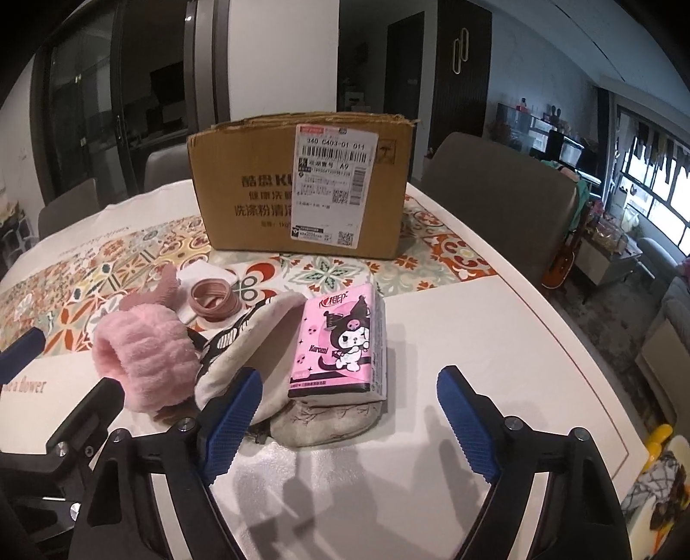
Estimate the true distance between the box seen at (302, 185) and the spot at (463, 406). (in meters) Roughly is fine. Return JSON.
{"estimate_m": 0.23}
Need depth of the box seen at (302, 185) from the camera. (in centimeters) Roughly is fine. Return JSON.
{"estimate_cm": 24}
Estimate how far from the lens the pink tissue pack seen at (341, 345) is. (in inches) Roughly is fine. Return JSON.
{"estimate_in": 6}
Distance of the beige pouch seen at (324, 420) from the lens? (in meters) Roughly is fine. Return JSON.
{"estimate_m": 0.15}
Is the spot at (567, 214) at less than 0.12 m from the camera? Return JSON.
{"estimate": false}
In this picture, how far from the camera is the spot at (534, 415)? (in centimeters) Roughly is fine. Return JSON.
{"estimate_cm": 15}
